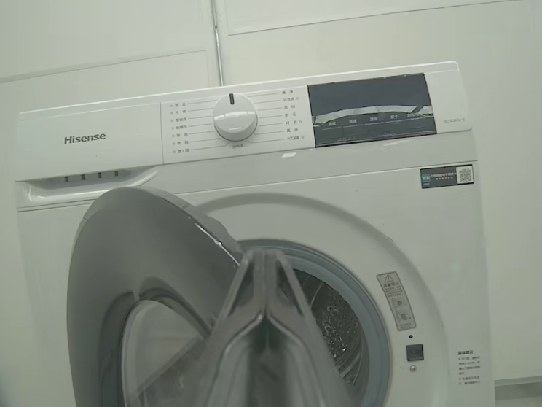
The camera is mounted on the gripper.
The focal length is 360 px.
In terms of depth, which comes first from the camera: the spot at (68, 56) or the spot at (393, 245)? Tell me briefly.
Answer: Going with the spot at (393, 245).
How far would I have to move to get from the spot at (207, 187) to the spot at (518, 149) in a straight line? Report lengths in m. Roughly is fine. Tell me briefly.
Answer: I'd say 0.97 metres.
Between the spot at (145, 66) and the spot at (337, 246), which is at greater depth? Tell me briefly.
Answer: The more distant is the spot at (145, 66).
